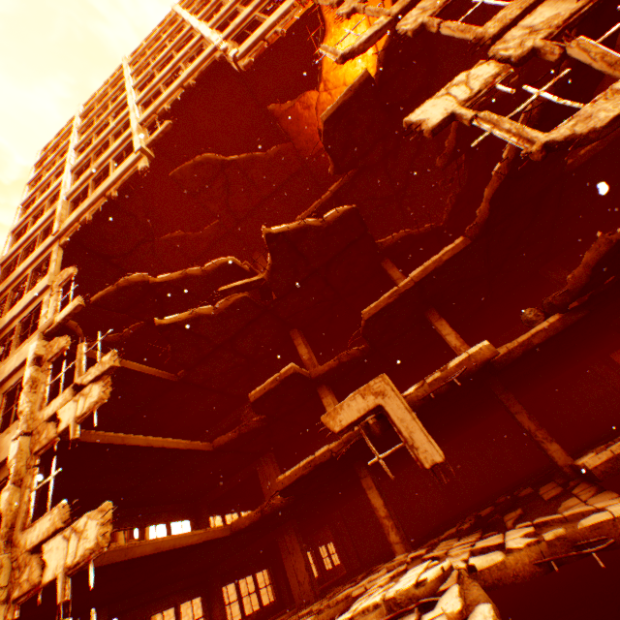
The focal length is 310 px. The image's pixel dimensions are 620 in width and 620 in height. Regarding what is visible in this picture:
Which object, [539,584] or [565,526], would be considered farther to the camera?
[539,584]

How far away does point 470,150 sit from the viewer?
10.9 m

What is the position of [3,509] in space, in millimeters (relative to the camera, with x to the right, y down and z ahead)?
(-6386, 4147, 6457)

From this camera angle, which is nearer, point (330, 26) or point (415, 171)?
point (330, 26)

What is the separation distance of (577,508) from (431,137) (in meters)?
7.58

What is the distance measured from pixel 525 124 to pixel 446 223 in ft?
22.0

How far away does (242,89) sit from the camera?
14.5 meters

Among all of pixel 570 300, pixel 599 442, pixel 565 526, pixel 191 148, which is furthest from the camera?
pixel 191 148

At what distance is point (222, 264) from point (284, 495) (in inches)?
345

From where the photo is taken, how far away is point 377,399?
5875 millimetres

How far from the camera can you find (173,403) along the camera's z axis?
14.4 metres

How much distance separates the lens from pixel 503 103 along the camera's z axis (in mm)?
9664

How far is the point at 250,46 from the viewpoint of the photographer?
35.9ft

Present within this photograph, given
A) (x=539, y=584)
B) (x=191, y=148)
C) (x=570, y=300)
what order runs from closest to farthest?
1. (x=570, y=300)
2. (x=539, y=584)
3. (x=191, y=148)

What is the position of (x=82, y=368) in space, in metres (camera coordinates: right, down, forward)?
(-5.69, 1.47, 7.76)

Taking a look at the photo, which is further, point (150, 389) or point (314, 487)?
point (150, 389)

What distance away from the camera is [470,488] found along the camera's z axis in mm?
14805

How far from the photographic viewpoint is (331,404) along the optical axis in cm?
1165

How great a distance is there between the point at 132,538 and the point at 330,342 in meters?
30.5

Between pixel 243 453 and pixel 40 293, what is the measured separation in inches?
401

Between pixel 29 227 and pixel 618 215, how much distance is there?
27002 mm

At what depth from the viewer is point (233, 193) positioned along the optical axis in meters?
14.8

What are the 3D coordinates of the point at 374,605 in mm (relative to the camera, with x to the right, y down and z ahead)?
(916, 4210, 4410)
